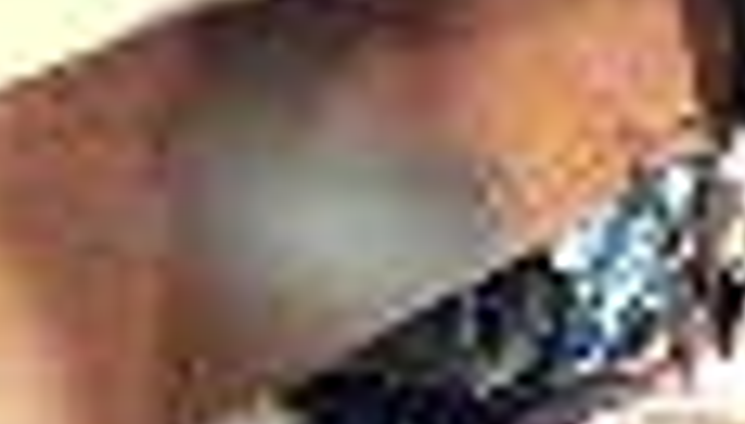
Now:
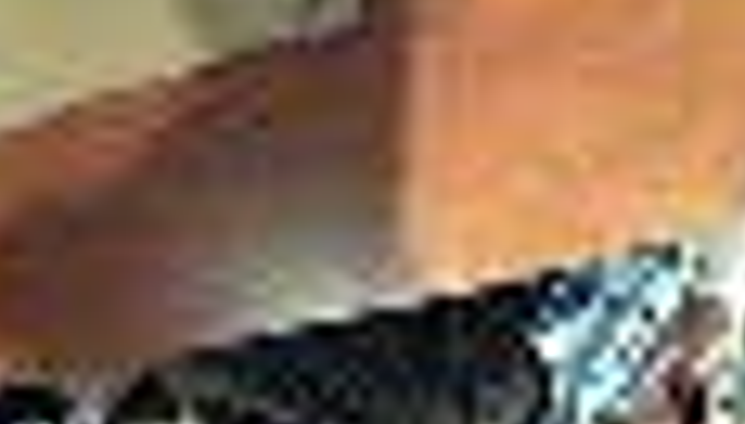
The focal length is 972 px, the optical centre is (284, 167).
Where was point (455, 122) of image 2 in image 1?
[485, 89]
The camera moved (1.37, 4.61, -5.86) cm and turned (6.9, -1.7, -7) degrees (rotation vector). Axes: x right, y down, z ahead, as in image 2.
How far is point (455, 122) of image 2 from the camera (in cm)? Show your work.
In image 1: (485, 89)
Lens distortion: small
Corrected for the turn = (485, 89) rotated by (-6.9, 1.7, 7) degrees = (516, 233)
Parallax in y = 233 − 122 = 111 px
Pixels from centre = 233 − 167 = 66 px
Depth = (focal length × move down − pixels from centre × move ahead) ÷ parallax = (972 × 4.61 − 66 × (-5.86)) ÷ 111 = (4480.92 − (-386.76)) ÷ 111 = 4867.68 ÷ 111 = 43.9 cm
